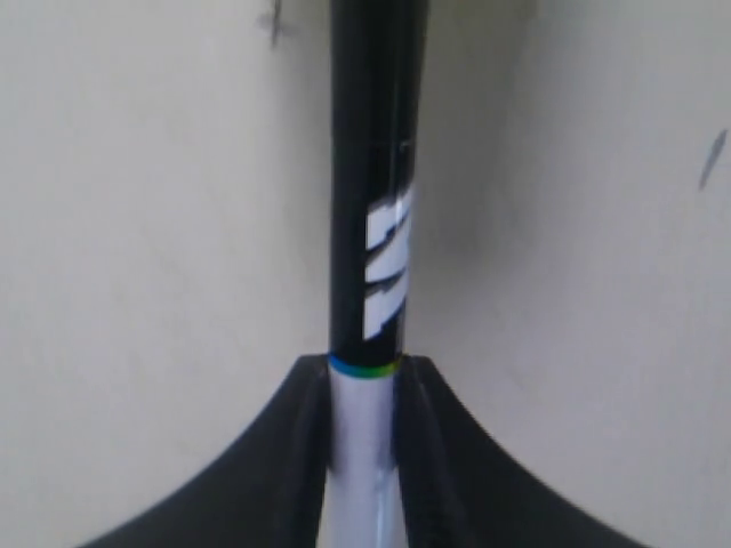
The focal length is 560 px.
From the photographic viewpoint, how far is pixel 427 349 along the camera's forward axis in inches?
6.11

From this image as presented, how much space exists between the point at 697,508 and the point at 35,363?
0.200 m

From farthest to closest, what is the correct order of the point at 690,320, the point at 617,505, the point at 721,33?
the point at 617,505, the point at 690,320, the point at 721,33

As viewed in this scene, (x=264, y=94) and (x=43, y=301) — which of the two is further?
(x=43, y=301)

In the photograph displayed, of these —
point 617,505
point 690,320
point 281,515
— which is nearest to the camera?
point 281,515

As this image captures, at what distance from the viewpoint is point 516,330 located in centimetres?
15.2

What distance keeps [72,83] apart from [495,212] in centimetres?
10.5

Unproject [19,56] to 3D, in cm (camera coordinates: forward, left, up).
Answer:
(13.1, 7.9, 4.4)

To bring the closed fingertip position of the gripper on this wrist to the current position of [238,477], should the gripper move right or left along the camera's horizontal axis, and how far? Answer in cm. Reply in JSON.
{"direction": "left", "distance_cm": 1.8}

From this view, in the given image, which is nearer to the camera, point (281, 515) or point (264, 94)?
point (281, 515)

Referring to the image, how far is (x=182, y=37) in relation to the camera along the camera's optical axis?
127 millimetres

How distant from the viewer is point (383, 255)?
0.093m

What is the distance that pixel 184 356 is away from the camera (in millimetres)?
160

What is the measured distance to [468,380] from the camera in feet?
0.519

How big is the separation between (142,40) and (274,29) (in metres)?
0.030

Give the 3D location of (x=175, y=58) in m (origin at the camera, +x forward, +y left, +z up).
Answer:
(0.129, 0.043, 0.043)

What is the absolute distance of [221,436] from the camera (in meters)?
0.170

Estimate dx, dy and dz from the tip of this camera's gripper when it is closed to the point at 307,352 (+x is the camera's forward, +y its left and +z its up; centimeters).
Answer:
(3.8, 1.7, 0.3)

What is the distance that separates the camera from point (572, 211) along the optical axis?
138mm

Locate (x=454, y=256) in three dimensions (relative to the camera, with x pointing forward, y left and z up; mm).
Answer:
(144, -23, -2)

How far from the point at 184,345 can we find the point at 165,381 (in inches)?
0.56

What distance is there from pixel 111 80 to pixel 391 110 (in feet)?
0.263

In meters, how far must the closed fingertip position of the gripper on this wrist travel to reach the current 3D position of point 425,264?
0.041

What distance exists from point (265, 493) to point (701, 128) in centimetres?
12.2

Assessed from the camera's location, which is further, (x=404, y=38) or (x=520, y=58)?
(x=520, y=58)

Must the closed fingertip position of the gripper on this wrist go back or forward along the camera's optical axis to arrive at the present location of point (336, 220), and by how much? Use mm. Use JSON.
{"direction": "back", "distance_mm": 25}

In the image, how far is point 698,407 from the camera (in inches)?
6.21
